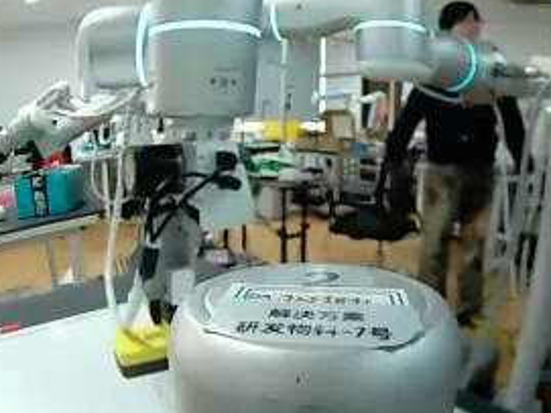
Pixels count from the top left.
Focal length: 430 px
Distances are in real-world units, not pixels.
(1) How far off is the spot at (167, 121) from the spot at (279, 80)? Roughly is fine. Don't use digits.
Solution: five hundred three centimetres
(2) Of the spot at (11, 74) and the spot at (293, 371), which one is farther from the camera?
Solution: the spot at (11, 74)
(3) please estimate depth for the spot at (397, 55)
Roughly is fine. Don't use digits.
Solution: sixty-eight centimetres
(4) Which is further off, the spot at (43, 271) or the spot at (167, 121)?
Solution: the spot at (43, 271)
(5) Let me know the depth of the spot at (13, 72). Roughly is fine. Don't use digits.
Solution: four hundred nine centimetres
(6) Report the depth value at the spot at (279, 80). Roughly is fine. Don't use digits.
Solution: five hundred fifteen centimetres
